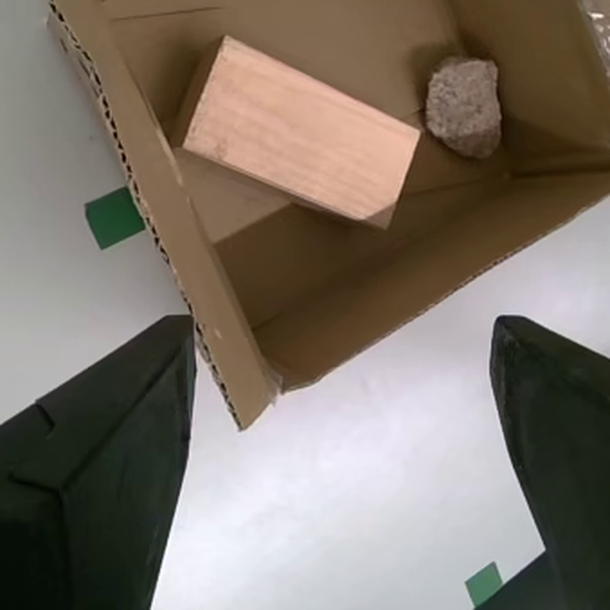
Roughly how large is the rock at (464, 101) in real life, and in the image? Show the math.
Actual size ≈ 6.3 cm
Edges: (464, 58), (464, 155)
Size in pixels = 155 - 58 = 97 px
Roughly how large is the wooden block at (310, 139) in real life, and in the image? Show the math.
Actual size ≈ 13.2 cm
Edges: (193, 86), (403, 181)
Size in pixels = sqrt((403 - 193)^2 + (181 - 86)^2) = 230 px
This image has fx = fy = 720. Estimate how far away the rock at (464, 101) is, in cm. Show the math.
Distance from the camera = focal length * actual size / size in pixels = 720 * 6.3 / 97 = 46.8 cm
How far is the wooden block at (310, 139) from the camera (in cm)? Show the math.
Distance from the camera = focal length * actual size / size in pixels = 720 * 13.2 / 230 = 41.3 cm
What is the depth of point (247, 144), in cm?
37.6
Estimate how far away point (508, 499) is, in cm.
50.5
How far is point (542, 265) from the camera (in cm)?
51.4
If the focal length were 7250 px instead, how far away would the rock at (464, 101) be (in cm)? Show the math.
Distance from the camera = focal length * actual size / size in pixels = 7250 * 6.3 / 97 = 470.9 cm
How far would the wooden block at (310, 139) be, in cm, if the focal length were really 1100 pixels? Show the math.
Distance from the camera = focal length * actual size / size in pixels = 1100 * 13.2 / 230 = 63.1 cm
